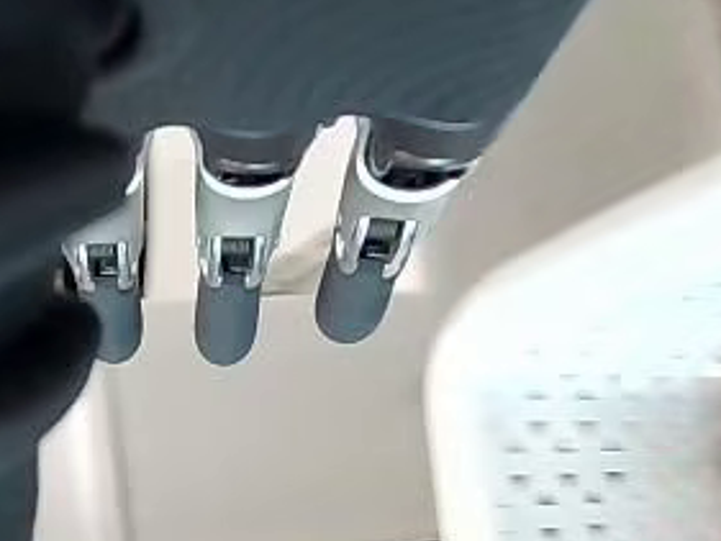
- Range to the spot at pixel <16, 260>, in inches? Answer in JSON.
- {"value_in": 2}
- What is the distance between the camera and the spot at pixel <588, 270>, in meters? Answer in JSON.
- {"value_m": 0.20}
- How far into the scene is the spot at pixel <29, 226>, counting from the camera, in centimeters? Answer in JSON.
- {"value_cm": 5}
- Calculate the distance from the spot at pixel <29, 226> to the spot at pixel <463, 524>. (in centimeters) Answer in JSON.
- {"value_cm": 16}
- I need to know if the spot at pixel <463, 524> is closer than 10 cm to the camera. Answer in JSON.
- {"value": false}
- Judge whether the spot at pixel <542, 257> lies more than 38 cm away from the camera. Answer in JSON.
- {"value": false}
